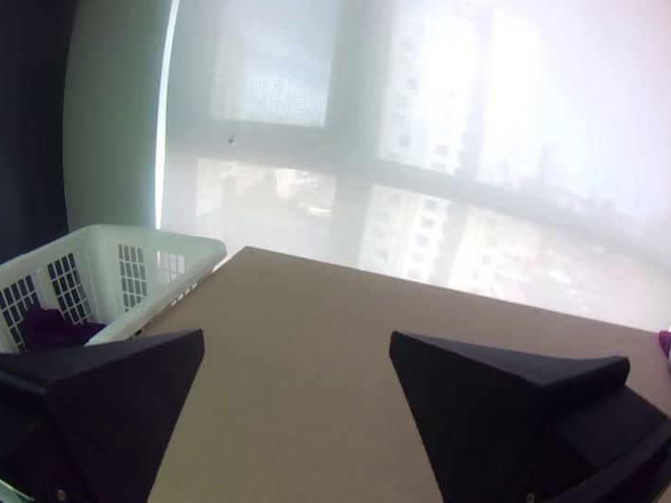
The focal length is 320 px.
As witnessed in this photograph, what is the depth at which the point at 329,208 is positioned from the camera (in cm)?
78.8

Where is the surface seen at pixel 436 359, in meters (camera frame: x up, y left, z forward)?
(-0.029, -0.028, 0.081)

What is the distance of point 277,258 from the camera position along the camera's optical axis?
1.738 feet

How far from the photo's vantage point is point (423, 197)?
751 millimetres

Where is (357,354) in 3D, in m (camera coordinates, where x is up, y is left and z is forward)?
(-0.112, -0.026, 0.339)

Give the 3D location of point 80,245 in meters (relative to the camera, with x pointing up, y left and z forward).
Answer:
(0.017, 0.573, 0.562)

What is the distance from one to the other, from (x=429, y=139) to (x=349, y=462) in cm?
67.6

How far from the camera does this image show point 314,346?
341 millimetres

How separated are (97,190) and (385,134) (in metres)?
0.900

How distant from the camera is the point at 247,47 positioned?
0.653 m

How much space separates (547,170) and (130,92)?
45.38 inches

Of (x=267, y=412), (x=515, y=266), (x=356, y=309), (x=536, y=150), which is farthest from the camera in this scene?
(x=515, y=266)

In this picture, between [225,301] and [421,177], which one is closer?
[225,301]

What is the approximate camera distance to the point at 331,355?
13.08 inches

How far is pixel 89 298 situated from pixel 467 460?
0.818m

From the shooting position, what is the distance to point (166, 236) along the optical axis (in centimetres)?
56.9

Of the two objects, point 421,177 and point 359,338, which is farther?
point 421,177

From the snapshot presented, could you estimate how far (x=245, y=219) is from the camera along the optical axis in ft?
2.694

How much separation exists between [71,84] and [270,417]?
1.168 metres

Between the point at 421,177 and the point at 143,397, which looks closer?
the point at 143,397

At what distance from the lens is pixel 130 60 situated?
66.3 cm

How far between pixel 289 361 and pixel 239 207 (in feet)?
1.921

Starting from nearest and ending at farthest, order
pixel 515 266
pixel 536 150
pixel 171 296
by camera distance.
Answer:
pixel 171 296
pixel 536 150
pixel 515 266
